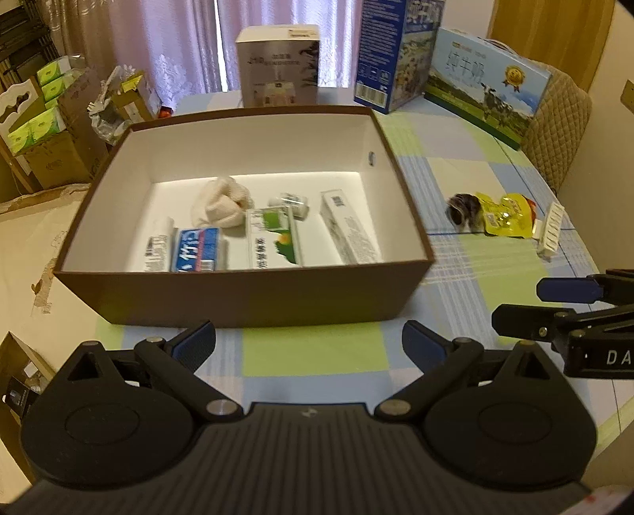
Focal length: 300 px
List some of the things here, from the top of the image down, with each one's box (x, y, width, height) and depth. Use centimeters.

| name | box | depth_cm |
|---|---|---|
| blue milk carton box | [354, 0, 91, 114] | 42.4 |
| white cardboard box | [236, 25, 84, 82] | 40.4 |
| blue milk carton box | [426, 28, 124, 121] | 47.4 |
| brown open box | [54, 106, 379, 221] | 40.1 |
| beige cloth | [191, 177, 61, 51] | 33.6 |
| white cardboard box | [320, 189, 59, 75] | 32.0 |
| small white bottle | [268, 193, 41, 27] | 37.1 |
| yellow snack packet | [475, 193, 58, 45] | 38.9 |
| small white bottle | [144, 217, 30, 55] | 33.0 |
| blue soap box | [172, 227, 49, 45] | 31.8 |

